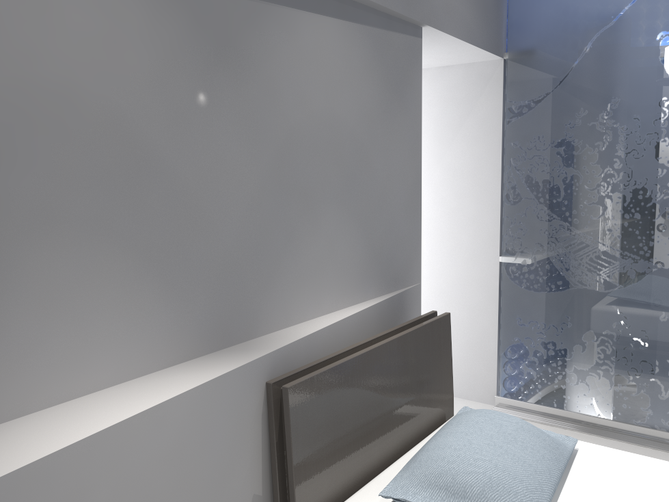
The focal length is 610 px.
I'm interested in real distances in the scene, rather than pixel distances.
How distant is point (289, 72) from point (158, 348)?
931 mm

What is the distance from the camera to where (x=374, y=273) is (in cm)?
238

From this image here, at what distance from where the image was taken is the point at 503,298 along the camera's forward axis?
3482 millimetres

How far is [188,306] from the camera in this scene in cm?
162

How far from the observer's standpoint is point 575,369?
3289 mm

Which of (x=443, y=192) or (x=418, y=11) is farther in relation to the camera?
(x=443, y=192)

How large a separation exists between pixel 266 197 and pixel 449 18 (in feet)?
4.72

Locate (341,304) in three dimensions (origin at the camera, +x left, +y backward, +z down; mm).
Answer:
(-25, -2214, 196)

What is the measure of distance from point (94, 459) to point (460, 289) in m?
2.76

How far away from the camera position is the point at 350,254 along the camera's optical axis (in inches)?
88.2

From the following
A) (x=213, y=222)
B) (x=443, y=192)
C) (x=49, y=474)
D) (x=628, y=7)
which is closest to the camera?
(x=49, y=474)

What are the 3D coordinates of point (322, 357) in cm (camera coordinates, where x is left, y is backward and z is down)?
(4, -196, 34)

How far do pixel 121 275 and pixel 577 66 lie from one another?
261 centimetres

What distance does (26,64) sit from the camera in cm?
124

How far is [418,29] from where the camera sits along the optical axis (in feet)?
8.36

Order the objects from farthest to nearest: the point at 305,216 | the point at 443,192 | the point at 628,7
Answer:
the point at 443,192, the point at 628,7, the point at 305,216

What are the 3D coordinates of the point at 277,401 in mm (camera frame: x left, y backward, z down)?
(159, -1701, 422)

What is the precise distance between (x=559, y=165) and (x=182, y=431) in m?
2.53

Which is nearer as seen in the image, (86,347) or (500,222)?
(86,347)

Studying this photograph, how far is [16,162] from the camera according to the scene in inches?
48.4

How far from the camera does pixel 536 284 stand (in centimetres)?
336

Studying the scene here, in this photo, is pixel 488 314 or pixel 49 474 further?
pixel 488 314

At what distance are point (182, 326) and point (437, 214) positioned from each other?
235 centimetres
